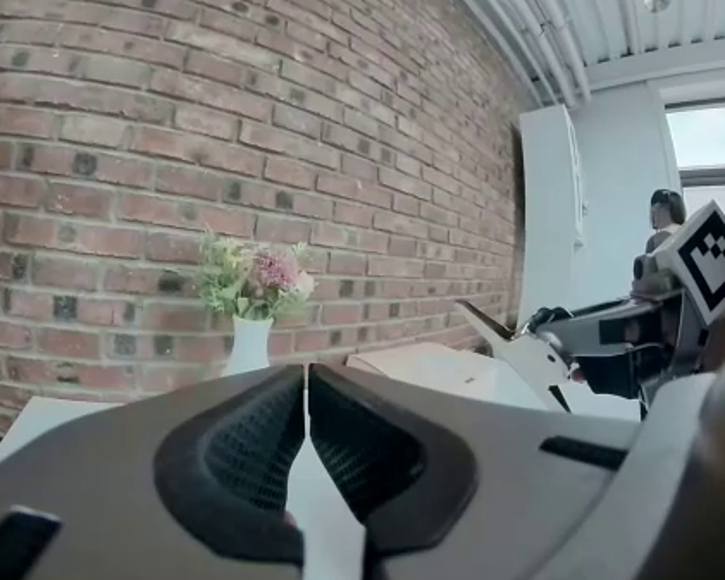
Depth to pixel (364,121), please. Approximately 0.589 m.
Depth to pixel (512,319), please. Approximately 1.521 m.
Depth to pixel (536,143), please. Approximately 1.221 m.
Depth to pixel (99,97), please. Approximately 0.212 m.
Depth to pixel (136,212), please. Approximately 0.310 m.
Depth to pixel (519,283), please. Approximately 1.538 m.
